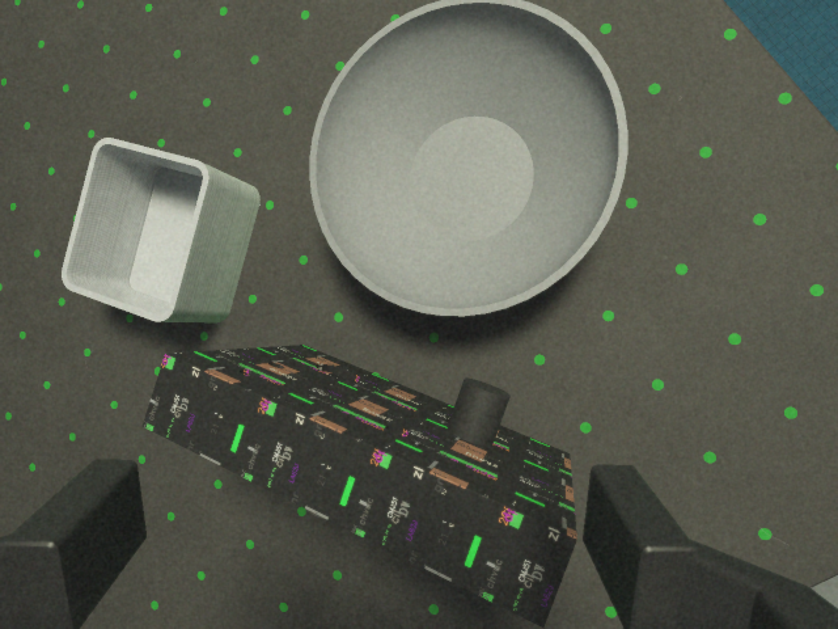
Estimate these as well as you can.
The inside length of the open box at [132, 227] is 0.092 meters.
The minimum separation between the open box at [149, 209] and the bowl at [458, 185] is 0.062 meters.
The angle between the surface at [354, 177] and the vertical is 46 deg.
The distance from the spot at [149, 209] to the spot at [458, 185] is 0.228 meters.
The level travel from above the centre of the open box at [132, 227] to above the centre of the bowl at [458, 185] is 0.204 meters.
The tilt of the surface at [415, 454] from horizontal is 90 deg.
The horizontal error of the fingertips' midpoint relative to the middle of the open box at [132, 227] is 0.233 meters.
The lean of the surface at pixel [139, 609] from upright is 90 deg.
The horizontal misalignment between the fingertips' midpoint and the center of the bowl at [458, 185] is 0.133 meters.
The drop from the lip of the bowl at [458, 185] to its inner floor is 0.044 meters.
